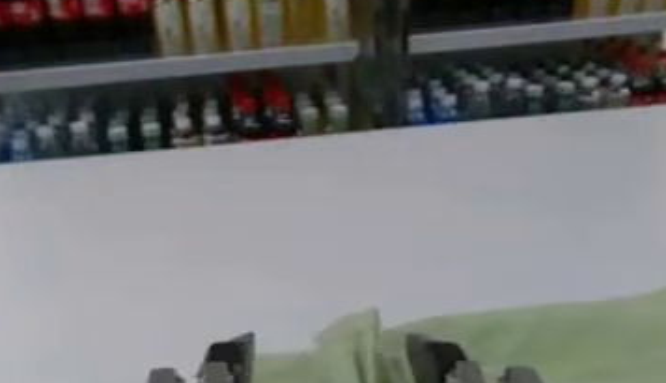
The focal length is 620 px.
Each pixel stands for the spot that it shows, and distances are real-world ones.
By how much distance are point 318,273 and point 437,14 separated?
3.837 ft

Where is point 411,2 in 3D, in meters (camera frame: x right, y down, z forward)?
(0.169, -0.415, 1.383)

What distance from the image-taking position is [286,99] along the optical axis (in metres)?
1.403

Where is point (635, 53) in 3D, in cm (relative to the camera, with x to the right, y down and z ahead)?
(77.8, -35.6, 164.8)

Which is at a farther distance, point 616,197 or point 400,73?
point 400,73

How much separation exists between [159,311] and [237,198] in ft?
0.483

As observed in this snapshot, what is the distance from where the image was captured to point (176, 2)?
128.2cm

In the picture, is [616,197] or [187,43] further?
[187,43]

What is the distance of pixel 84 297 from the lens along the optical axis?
0.353 meters

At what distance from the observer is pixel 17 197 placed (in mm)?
484

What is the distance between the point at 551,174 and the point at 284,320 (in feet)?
0.895

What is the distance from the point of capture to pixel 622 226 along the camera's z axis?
42.1cm

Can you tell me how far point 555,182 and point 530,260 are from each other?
0.127 m

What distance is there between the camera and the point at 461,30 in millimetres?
1395

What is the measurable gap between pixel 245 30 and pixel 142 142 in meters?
0.358

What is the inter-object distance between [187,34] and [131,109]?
31.0cm

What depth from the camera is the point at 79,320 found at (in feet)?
1.089

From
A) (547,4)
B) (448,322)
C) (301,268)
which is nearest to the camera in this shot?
(448,322)

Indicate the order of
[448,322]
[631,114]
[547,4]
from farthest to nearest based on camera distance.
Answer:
[547,4] → [631,114] → [448,322]

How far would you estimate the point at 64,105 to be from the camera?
1470mm

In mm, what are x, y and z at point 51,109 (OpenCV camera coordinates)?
(-694, -201, 1470)

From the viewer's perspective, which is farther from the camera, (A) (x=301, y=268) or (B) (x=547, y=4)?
(B) (x=547, y=4)

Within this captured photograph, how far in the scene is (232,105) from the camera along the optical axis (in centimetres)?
145.8
